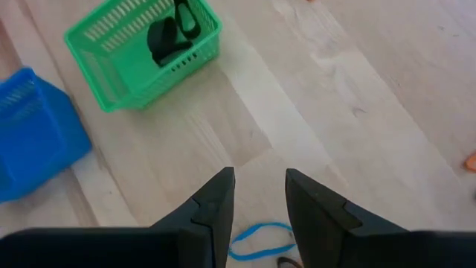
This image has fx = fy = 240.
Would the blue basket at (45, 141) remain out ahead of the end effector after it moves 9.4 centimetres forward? Yes
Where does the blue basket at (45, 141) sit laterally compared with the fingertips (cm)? Left 27.2 centimetres
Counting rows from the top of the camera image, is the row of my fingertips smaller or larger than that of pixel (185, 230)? Smaller
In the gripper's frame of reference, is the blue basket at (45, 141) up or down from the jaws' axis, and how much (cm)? Down 6.5 centimetres
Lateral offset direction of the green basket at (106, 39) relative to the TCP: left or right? Left
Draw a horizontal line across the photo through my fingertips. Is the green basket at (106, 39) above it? Yes
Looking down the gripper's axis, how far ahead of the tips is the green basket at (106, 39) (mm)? Approximately 221 millimetres
